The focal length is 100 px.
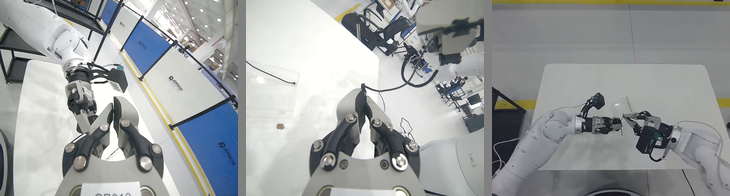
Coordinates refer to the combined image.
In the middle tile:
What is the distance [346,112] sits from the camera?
0.327 feet

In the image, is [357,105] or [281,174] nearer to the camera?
[357,105]

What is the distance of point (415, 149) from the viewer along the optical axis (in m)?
0.07

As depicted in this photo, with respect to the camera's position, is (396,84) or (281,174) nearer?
(281,174)

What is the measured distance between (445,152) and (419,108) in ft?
8.09

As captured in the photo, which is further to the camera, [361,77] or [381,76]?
[381,76]

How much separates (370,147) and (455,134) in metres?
4.43

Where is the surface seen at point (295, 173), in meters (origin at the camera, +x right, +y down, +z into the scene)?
(-0.121, 0.133, 0.161)

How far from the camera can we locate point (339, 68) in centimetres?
35.7

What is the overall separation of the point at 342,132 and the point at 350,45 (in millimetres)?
499

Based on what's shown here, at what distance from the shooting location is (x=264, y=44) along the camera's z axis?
22.5 centimetres

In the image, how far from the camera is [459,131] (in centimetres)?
362.8

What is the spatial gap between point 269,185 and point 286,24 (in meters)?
0.42

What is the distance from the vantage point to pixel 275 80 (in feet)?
0.69

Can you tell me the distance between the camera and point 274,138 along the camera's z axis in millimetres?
167

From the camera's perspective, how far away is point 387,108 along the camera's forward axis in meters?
1.78

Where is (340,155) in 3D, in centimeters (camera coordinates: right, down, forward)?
(-1.6, 3.9, 6.5)
